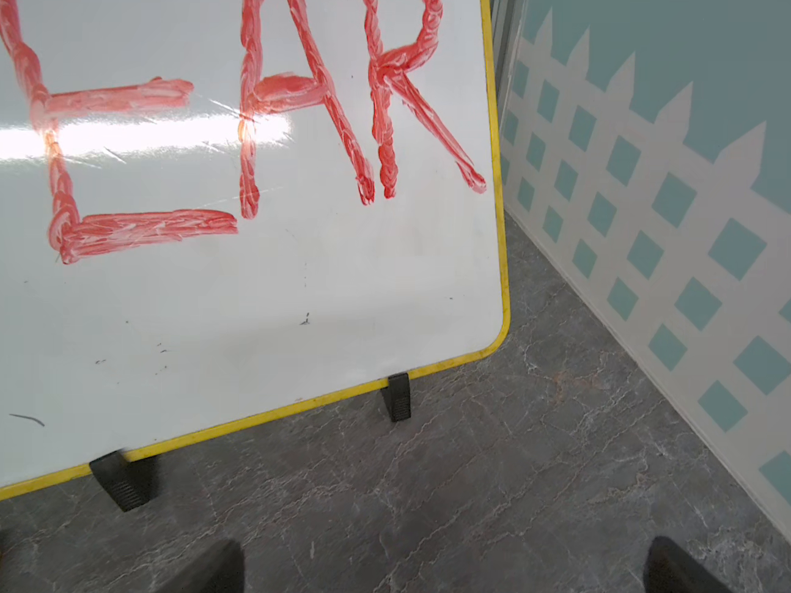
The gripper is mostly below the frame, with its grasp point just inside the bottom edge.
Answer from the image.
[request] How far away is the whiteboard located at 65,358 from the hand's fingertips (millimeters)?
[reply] About 216 mm straight-line.
